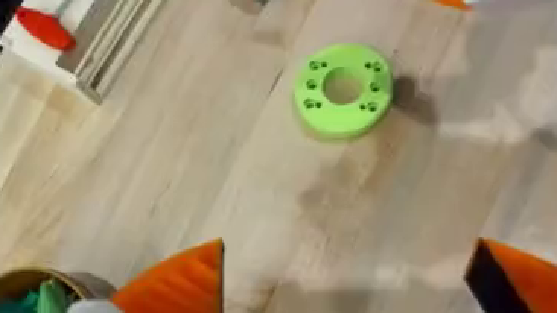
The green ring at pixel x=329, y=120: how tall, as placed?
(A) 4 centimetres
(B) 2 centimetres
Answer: (B)
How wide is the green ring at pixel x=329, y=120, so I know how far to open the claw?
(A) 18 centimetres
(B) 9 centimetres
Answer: (B)
